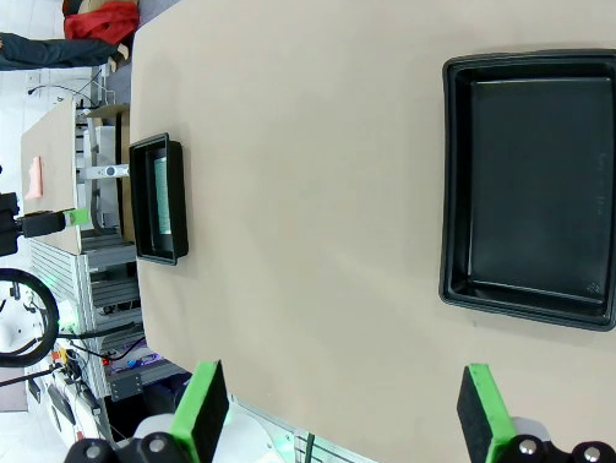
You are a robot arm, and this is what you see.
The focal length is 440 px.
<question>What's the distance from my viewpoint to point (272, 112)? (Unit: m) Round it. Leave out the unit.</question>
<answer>0.48</answer>
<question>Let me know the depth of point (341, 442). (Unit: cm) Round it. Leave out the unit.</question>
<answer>46</answer>
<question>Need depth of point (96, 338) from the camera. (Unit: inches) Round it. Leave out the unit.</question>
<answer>63</answer>
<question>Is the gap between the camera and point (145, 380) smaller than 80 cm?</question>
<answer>no</answer>
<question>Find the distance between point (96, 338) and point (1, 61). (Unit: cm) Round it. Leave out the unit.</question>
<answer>186</answer>
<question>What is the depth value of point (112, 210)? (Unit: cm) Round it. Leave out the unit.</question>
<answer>216</answer>
